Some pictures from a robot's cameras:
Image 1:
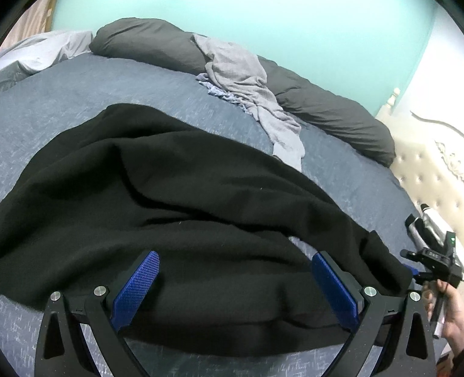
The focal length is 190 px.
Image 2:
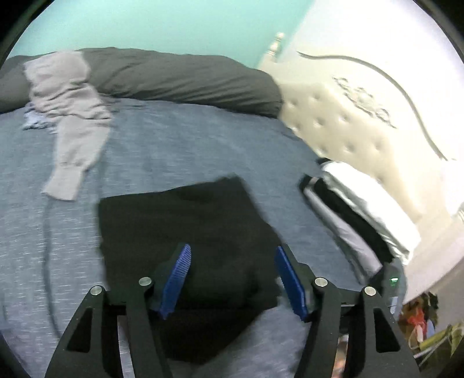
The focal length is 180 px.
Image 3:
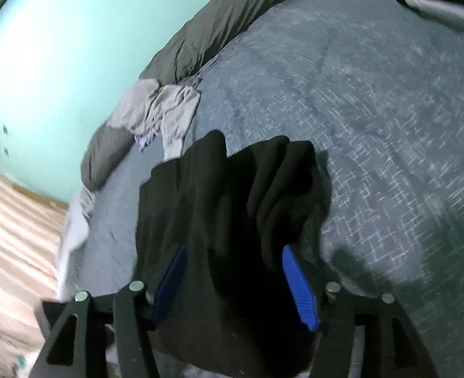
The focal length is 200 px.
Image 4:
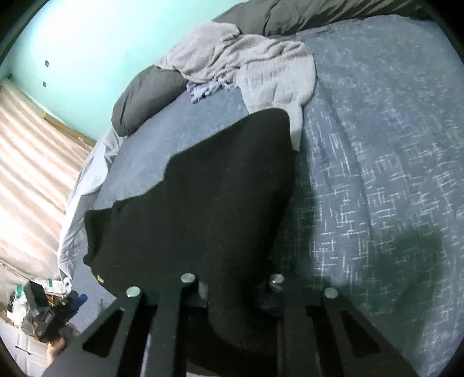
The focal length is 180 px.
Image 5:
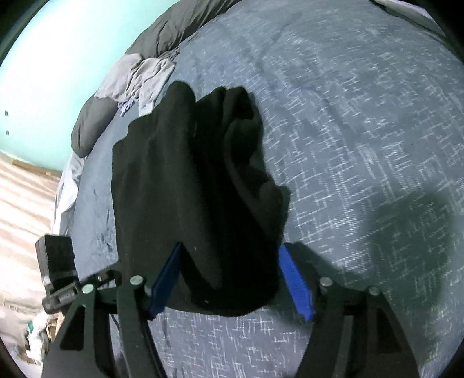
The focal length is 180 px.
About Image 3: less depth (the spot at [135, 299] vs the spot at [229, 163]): The spot at [135, 299]
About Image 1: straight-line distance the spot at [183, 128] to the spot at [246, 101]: 40 cm
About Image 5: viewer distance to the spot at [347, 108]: 11 cm
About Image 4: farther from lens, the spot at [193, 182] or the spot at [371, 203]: The spot at [193, 182]
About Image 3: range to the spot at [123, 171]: 82 cm
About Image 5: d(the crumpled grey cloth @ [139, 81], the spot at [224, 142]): 66 cm
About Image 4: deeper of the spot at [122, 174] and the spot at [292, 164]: The spot at [122, 174]
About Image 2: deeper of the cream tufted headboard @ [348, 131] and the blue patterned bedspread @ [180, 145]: The cream tufted headboard
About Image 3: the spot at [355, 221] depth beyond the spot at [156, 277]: 6 cm
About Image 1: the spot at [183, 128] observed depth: 25 cm
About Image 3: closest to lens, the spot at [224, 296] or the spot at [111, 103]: The spot at [224, 296]
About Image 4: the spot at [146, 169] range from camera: 42 cm
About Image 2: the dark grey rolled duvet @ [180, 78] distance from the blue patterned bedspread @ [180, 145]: 36 cm
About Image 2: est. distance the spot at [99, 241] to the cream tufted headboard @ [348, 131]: 90 cm
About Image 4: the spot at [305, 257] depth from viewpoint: 12 cm
